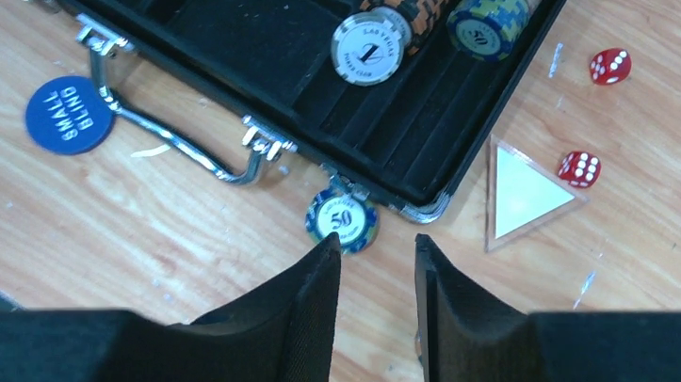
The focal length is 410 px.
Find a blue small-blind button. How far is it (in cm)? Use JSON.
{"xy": [68, 114], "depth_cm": 23.0}
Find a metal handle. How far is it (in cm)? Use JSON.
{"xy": [174, 137], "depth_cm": 22.7}
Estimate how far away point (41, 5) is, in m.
0.24
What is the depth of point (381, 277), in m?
0.23
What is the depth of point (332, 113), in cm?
23.7
